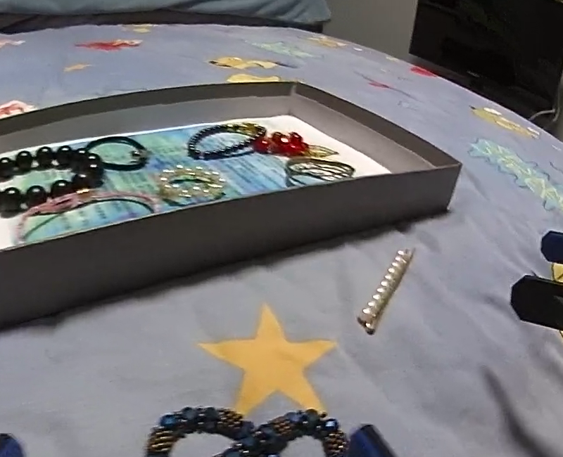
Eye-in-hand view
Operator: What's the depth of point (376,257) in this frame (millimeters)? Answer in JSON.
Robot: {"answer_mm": 223}
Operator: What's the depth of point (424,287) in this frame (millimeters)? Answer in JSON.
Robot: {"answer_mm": 212}
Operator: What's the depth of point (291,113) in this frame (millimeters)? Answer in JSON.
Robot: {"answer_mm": 405}
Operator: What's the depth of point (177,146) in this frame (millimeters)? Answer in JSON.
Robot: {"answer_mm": 313}
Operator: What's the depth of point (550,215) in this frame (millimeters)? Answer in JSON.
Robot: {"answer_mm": 366}
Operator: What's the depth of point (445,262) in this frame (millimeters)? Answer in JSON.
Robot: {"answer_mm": 231}
